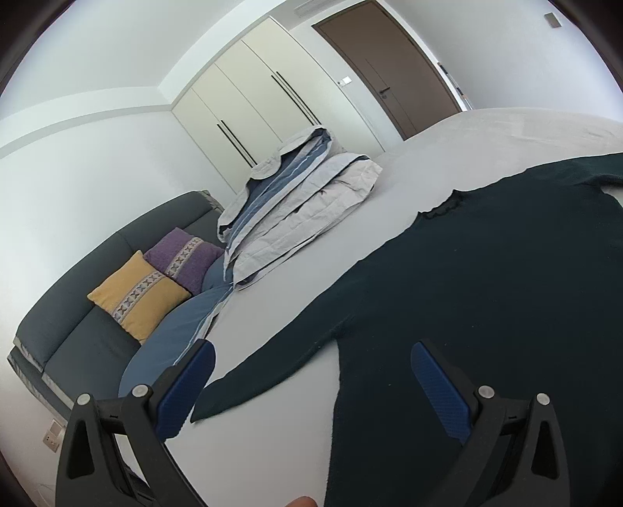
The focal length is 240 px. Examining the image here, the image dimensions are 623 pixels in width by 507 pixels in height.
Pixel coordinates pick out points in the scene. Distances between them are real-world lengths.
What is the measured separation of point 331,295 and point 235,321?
37.8cm

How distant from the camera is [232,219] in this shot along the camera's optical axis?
1.003 m

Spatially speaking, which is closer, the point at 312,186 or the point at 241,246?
the point at 312,186

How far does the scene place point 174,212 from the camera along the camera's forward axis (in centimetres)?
156.0

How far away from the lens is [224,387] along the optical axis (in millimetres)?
415

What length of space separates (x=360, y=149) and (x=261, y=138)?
1043mm

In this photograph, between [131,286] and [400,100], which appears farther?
[400,100]

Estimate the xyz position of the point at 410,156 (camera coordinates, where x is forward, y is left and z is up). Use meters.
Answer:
(0.878, -0.421, 0.477)

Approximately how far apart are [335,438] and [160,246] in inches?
56.12

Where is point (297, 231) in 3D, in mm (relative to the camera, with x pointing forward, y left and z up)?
(798, 48, 123)

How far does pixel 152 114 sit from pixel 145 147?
0.613 m

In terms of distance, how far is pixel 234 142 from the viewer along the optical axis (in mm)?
2237

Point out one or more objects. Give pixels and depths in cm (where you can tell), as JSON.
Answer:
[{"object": "dark sofa", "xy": [78, 304]}, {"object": "brown door", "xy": [389, 66]}, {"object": "purple cushion", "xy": [182, 254], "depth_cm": 123.2}, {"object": "yellow cushion", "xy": [136, 296], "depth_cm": 95.0}, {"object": "white bed", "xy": [295, 281], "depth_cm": 63.1}]

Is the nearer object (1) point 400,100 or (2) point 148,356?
(2) point 148,356

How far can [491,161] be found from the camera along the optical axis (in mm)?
431

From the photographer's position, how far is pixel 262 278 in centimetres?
85.1

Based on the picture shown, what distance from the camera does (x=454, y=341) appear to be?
202 millimetres

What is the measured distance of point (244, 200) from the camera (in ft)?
3.164
